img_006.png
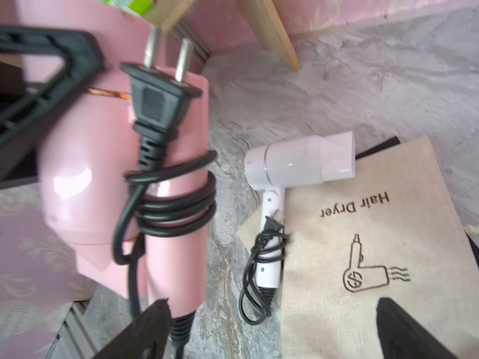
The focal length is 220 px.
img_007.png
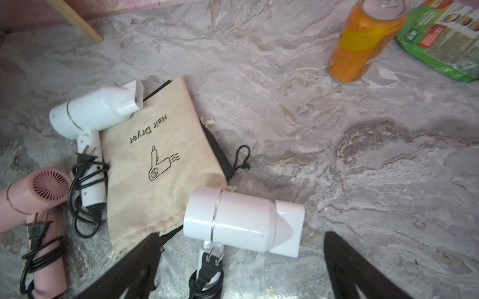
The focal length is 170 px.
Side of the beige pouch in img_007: left.
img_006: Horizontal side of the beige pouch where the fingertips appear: left
